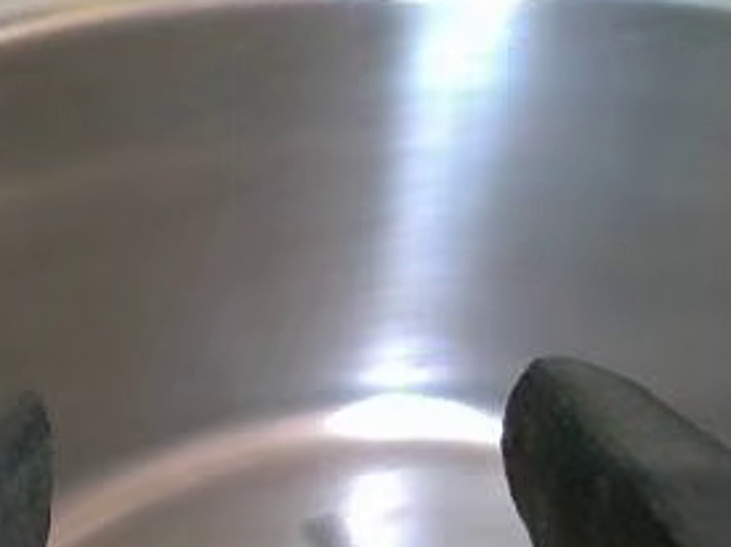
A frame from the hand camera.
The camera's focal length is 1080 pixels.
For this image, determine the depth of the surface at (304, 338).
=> 35.4 cm
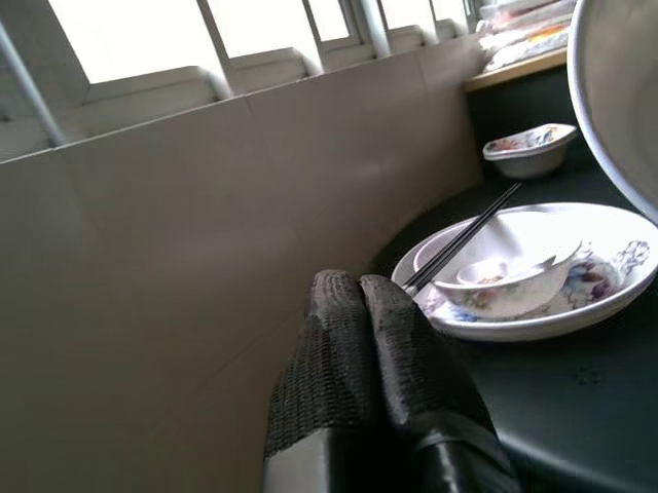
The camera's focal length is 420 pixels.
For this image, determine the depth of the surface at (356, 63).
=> 71.8 cm
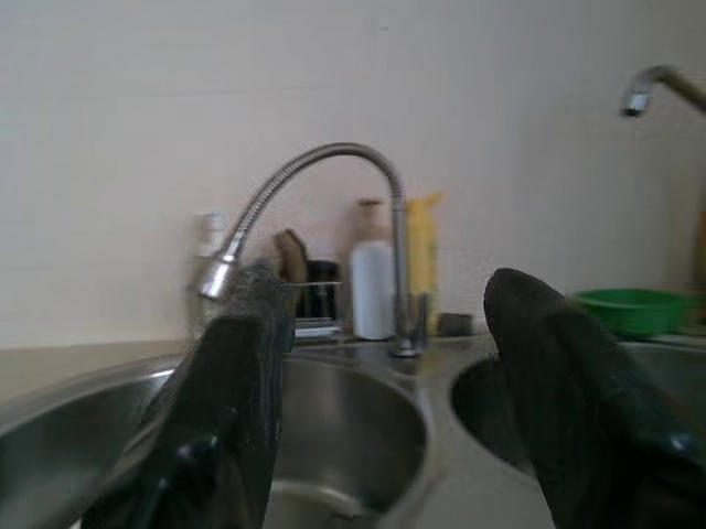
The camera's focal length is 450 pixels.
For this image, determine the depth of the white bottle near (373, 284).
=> 58.5 cm
